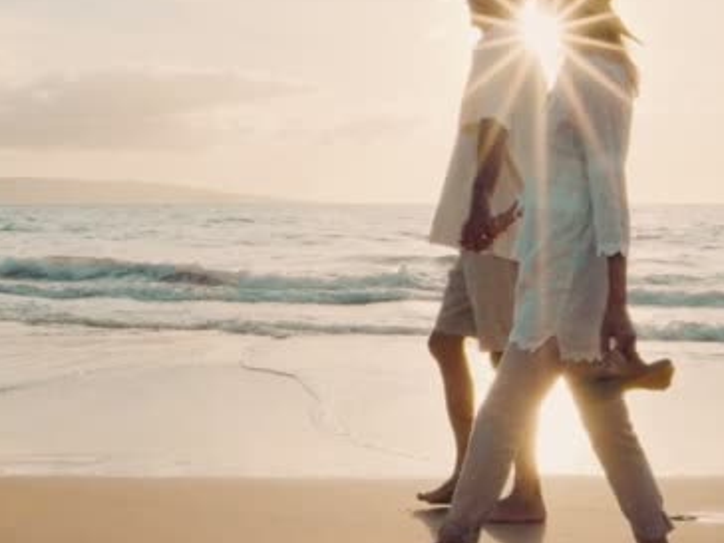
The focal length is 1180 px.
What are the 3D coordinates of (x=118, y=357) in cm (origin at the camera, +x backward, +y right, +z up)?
(-1008, -210, -74)

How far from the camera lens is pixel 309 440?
628 centimetres

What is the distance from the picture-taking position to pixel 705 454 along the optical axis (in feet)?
20.3

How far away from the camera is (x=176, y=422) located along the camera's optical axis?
6.80 m

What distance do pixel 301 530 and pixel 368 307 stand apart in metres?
13.2

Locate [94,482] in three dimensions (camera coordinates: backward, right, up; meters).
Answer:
(-4.98, -1.14, -0.90)

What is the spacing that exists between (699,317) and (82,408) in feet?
37.4

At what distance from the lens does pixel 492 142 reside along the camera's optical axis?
3.81 meters

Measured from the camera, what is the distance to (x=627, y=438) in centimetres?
337

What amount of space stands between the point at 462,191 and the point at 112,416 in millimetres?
3486

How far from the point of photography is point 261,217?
54.1 meters

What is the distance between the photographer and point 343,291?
1965 centimetres

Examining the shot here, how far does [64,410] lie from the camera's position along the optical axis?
23.2 feet

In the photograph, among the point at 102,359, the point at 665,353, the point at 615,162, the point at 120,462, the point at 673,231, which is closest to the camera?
the point at 615,162

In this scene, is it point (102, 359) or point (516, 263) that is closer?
point (516, 263)

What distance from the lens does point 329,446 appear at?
6.12 metres

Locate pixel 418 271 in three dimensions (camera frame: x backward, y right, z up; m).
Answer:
(-23.74, 1.12, 0.00)

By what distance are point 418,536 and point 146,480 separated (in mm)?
1360

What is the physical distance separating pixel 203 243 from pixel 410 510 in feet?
104

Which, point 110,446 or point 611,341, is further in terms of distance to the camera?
point 110,446

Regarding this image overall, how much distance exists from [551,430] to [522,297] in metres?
3.22

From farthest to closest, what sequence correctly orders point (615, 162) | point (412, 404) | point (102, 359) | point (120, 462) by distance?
1. point (102, 359)
2. point (412, 404)
3. point (120, 462)
4. point (615, 162)

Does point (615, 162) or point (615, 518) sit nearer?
point (615, 162)
